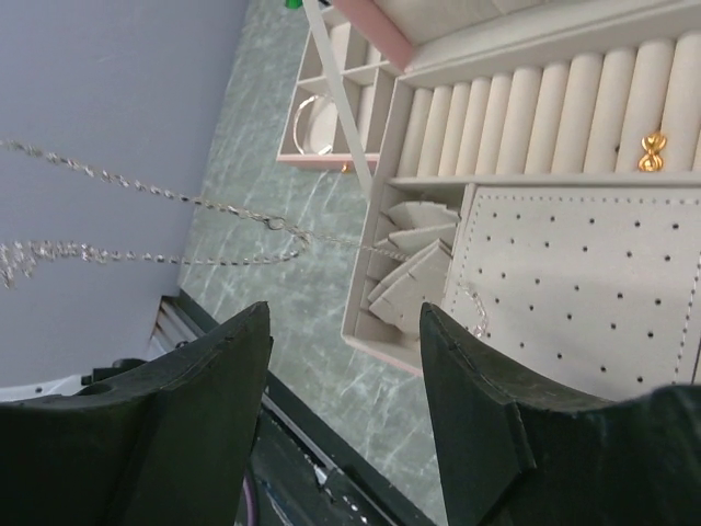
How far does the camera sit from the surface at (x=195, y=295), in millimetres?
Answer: 664
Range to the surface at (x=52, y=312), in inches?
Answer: 26.0
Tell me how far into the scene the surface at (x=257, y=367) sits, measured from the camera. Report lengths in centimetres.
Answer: 13.0
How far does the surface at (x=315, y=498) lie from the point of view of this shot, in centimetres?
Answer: 37.9
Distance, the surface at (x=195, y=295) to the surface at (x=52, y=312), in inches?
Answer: 8.9
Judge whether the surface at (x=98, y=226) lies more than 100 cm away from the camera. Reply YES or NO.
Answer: NO
